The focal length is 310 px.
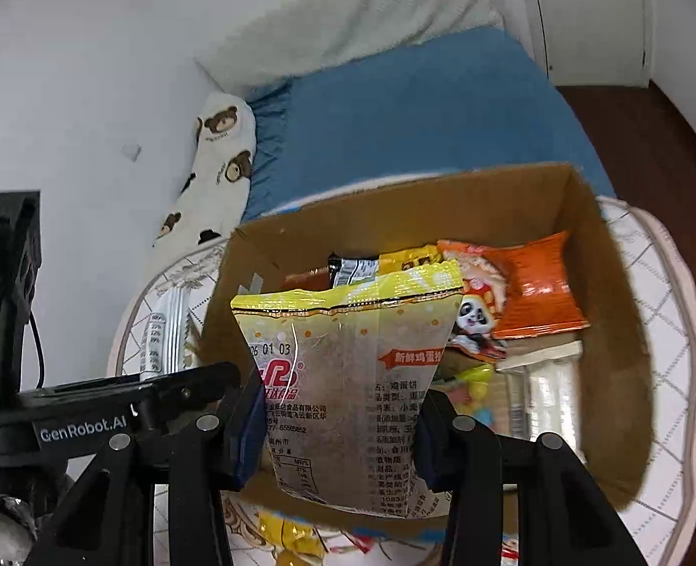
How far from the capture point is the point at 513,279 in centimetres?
22.8

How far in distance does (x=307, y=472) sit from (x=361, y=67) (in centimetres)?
139.2

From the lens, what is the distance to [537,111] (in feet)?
2.204

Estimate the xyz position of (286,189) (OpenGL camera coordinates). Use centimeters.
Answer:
(-20.1, 30.6, -96.8)

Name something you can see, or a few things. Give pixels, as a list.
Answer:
- yellow-topped clear snack bag (352, 385)

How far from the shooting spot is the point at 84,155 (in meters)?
0.712

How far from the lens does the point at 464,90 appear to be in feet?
2.657

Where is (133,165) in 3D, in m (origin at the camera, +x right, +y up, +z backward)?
(-0.813, 0.450, -0.908)

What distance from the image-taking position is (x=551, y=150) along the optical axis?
620 mm

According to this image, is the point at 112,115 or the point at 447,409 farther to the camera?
the point at 112,115

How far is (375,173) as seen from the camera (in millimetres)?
830

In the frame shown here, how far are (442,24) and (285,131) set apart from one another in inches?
33.62

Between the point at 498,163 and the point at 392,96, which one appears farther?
the point at 392,96

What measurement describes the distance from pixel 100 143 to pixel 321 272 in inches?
42.47

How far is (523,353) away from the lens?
233 mm

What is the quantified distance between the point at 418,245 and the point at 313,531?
0.304 m

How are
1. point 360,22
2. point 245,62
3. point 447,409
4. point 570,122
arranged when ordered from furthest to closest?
point 245,62, point 360,22, point 570,122, point 447,409

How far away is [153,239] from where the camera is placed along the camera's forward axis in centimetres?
99.6
